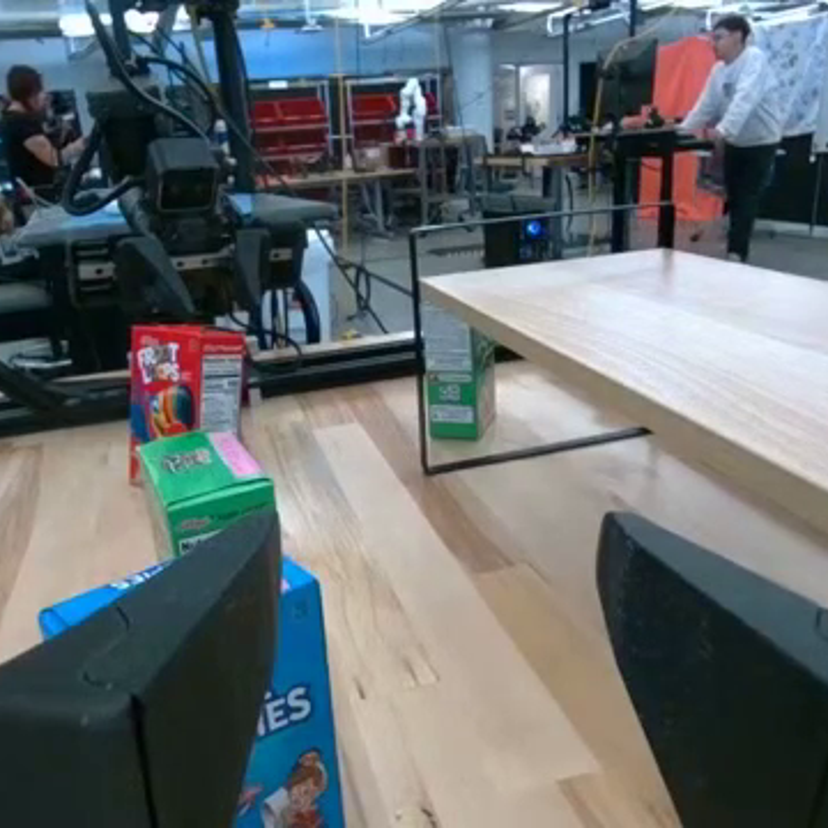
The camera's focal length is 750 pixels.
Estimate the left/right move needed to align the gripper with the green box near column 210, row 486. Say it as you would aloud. eight centimetres left
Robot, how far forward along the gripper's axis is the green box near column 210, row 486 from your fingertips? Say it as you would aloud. seventeen centimetres
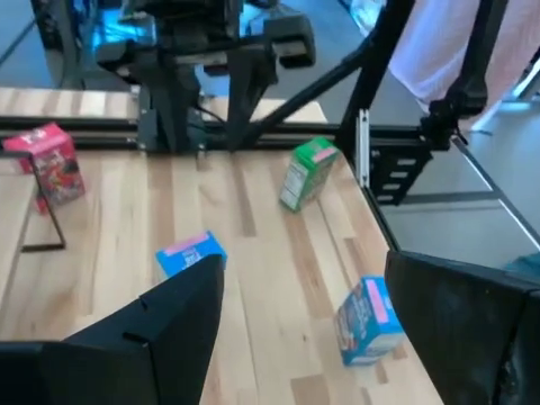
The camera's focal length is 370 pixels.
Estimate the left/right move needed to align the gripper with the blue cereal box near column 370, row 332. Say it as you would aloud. eleven centimetres right
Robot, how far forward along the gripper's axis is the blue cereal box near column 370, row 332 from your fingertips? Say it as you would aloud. twenty-six centimetres
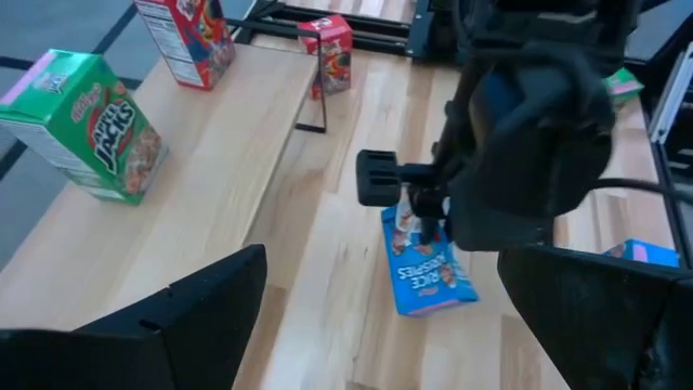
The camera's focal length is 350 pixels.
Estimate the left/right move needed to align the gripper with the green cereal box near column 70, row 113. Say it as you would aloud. twenty-one centimetres left
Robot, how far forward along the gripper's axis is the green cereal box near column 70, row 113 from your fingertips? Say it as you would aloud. fifteen centimetres
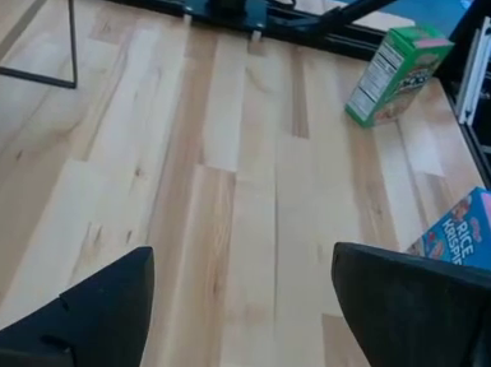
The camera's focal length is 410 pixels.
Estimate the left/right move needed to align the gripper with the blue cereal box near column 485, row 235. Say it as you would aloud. twenty centimetres right
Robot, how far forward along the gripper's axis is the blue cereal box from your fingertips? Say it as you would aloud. eighteen centimetres
